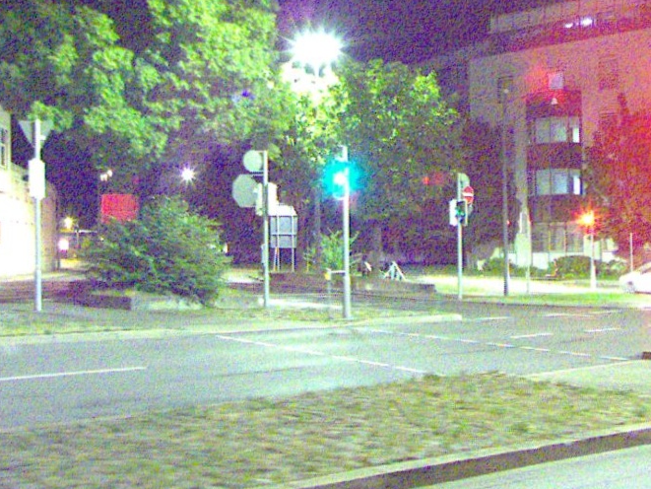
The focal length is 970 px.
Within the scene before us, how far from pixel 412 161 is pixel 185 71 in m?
19.8

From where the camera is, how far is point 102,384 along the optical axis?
980cm

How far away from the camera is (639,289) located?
118 feet

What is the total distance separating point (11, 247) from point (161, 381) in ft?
178

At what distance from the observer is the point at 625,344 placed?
16.3 m

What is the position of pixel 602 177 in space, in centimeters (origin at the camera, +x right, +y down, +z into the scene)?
(1706, -409, 6696)

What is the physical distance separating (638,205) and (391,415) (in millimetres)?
61005

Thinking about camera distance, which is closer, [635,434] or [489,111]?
[635,434]

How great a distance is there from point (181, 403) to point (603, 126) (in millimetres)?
64949

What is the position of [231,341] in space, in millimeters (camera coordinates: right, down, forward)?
(-1475, 1455, 15120)

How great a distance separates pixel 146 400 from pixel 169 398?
0.29 m

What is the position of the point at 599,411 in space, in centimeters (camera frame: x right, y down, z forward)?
(214, 129, 848)

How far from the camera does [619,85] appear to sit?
71561mm

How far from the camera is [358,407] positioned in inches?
315

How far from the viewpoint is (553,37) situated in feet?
244

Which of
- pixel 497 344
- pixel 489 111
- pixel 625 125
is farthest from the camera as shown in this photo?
pixel 489 111

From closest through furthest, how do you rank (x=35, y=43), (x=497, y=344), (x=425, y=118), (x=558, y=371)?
(x=558, y=371)
(x=497, y=344)
(x=35, y=43)
(x=425, y=118)

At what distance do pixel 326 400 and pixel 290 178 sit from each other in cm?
4069

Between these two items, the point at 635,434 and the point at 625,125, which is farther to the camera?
the point at 625,125

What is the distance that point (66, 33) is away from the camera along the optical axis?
2315 centimetres

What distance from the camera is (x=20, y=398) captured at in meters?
8.74

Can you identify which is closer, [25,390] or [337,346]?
[25,390]

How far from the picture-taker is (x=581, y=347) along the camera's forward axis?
52.0 feet
